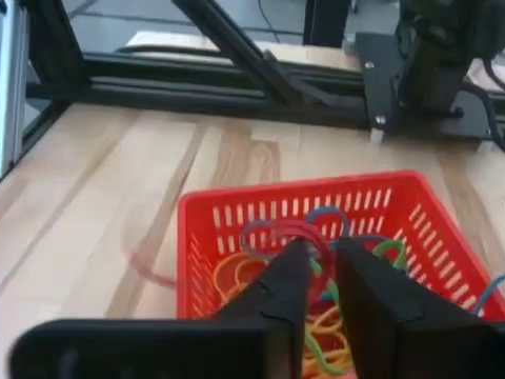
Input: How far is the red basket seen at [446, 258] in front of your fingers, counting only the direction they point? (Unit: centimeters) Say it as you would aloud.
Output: seven centimetres
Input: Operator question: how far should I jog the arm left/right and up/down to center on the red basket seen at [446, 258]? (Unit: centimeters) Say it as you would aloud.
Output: right by eight centimetres; down by five centimetres
